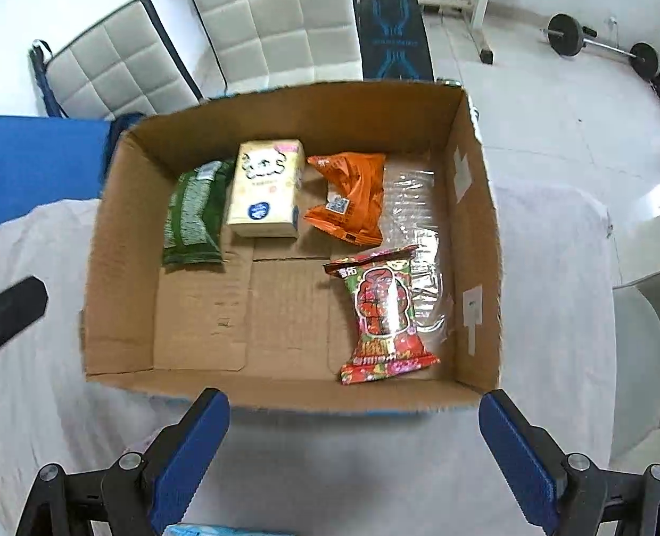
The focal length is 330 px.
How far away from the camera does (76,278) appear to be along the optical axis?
37.3cm

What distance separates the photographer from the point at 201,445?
83mm

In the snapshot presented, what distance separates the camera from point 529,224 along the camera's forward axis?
30.9cm

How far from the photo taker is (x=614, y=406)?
240mm

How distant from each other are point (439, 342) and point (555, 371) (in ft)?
0.44

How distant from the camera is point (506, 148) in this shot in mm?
1142

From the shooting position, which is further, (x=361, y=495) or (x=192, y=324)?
(x=192, y=324)

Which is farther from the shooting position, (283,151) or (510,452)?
(283,151)

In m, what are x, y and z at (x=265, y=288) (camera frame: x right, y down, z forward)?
(-0.065, 0.020, 0.326)

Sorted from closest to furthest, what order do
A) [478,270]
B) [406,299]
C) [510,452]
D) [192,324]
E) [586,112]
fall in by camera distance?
[510,452] < [478,270] < [406,299] < [192,324] < [586,112]

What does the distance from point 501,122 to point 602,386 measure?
4.215 feet

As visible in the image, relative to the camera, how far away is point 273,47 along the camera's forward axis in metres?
0.76

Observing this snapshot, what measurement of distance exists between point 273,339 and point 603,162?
1.62m

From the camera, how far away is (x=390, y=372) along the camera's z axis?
263 millimetres

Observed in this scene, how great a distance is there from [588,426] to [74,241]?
2.359 ft

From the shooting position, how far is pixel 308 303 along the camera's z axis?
0.32 m

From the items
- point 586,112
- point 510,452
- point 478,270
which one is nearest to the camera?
point 510,452

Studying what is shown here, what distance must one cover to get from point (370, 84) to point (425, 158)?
0.12m

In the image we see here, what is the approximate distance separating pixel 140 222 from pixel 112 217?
0.04 meters

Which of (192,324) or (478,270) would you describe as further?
(192,324)

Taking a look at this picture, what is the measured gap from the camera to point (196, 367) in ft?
1.03

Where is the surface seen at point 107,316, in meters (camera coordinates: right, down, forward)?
(-0.216, 0.040, 0.262)

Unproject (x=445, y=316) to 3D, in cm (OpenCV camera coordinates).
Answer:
(10.7, 4.4, 29.1)
